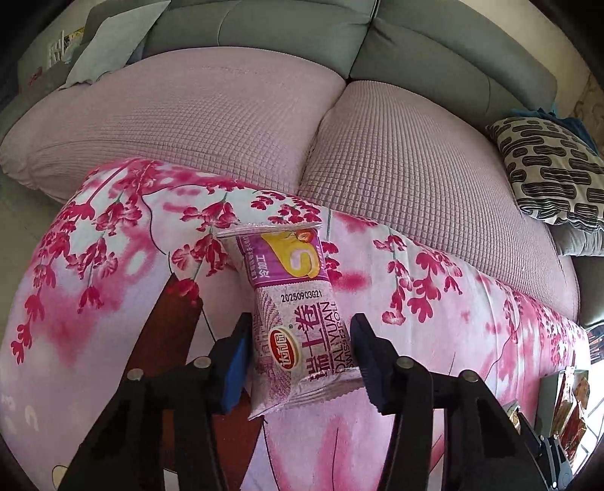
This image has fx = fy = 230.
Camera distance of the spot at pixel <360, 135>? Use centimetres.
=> 26.5 centimetres
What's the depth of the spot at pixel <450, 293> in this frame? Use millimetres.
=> 159 millimetres
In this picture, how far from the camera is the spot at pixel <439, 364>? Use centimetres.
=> 13.2 centimetres
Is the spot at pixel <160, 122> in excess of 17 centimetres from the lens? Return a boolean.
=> true
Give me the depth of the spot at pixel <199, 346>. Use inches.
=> 4.2 inches
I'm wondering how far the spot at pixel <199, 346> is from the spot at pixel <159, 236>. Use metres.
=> 0.078 metres
